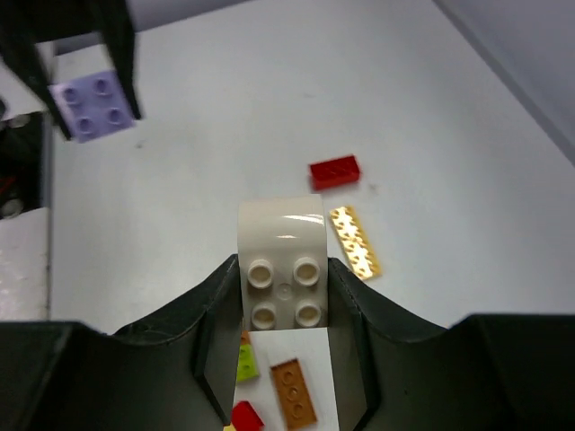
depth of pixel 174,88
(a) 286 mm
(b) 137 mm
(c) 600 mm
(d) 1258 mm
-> (c) 600 mm
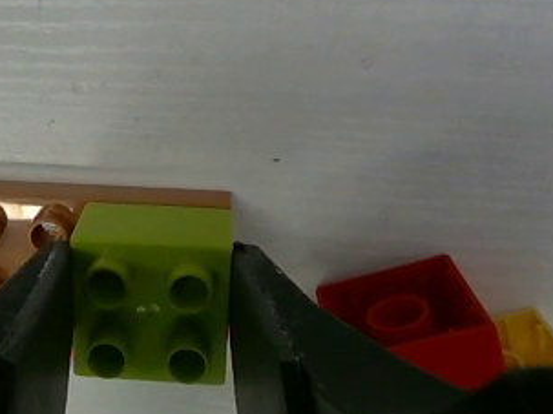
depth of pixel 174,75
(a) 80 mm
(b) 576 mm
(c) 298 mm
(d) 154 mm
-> (d) 154 mm
